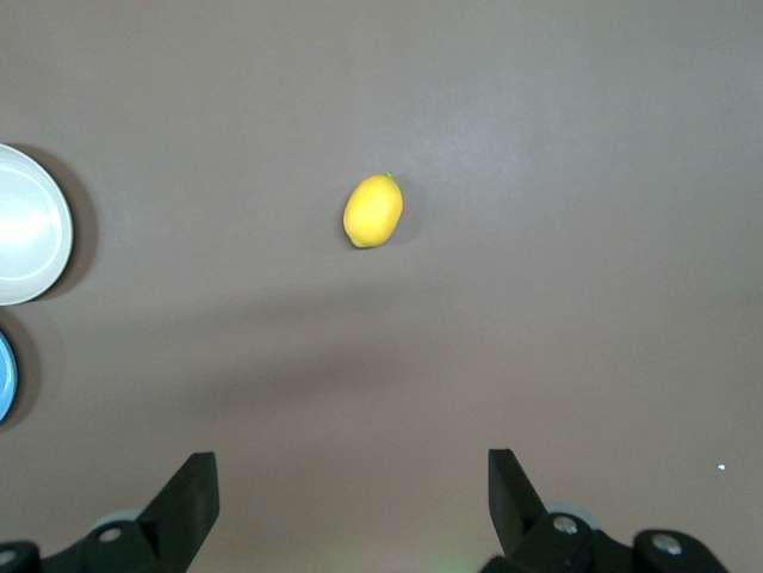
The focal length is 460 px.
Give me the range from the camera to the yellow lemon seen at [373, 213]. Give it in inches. 20.2 in
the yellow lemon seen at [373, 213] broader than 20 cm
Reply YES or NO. NO
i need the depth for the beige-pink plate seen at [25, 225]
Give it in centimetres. 56.5 cm
